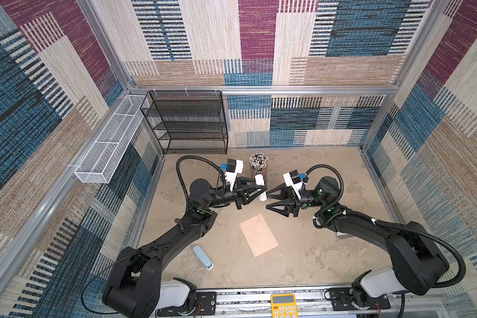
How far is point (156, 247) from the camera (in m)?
0.476
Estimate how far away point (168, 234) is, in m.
0.527
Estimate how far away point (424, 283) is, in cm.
42.8
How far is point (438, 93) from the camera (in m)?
0.753
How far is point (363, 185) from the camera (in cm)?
107.5
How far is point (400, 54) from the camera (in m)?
0.868
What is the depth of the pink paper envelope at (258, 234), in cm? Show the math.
Actual size ≈ 15.8 cm
Edge pixels: (250, 218), (267, 251)
Apparent size = √((267 − 250)² + (251 − 218)²) = 37 px
Focal length ≈ 210 px
Distance = focal length × actual size / apparent size = 210 × 15.8 / 37 = 89.7 cm
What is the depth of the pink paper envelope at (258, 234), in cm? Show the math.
Actual size ≈ 10.9 cm
Edge pixels: (247, 240), (270, 229)
Apparent size = √((270 − 247)² + (240 − 229)²) = 25 px
Distance = focal length × actual size / apparent size = 210 × 10.9 / 25 = 91.6 cm
